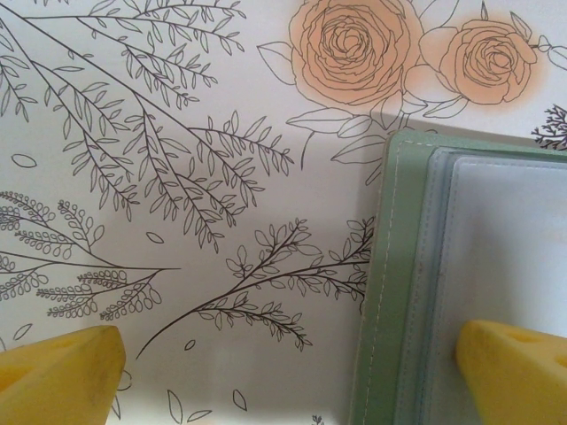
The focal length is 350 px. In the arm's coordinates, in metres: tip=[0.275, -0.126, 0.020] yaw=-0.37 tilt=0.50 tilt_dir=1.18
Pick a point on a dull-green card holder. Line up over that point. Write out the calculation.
Dull-green card holder: pixel (418, 158)
Where the gripper would land: (292, 329)
Offset right in the picture ≈ 0.037 m
Offset up in the picture ≈ 0.050 m
Picture right, in the arm's axes = (cos(yaw), sin(yaw)) = (cos(-0.37), sin(-0.37)) = (0.932, -0.362)
Picture up, in the arm's axes = (-sin(yaw), cos(yaw)) = (0.362, 0.932)
Move = offset right · picture right + offset up · picture up = 0.037 · (0.932, -0.362) + 0.050 · (0.362, 0.932) = (0.053, 0.033) m
Target = tip + move = (0.275, -0.126) + (0.053, 0.033) = (0.328, -0.093) m
Distance to move = √(0.053² + 0.033²) = 0.062 m
Lined up before the move (within 0.02 m)? 0.062 ≥ 0.02, so no
